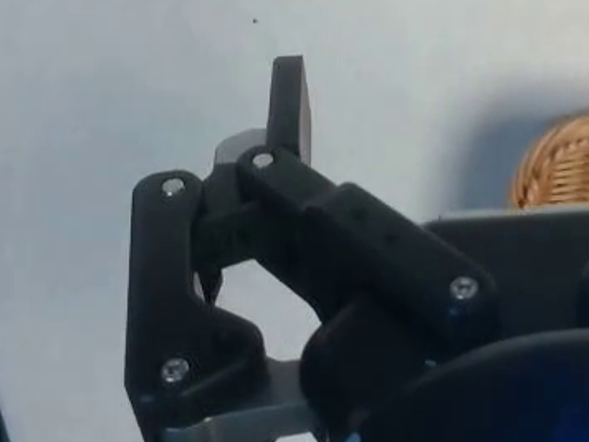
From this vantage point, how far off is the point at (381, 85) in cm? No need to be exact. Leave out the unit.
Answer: 49
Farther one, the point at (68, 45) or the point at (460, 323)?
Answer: point at (68, 45)
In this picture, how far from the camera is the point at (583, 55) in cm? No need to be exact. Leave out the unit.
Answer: 48
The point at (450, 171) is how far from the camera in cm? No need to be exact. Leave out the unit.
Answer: 52
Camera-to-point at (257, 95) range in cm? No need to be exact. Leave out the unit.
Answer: 50
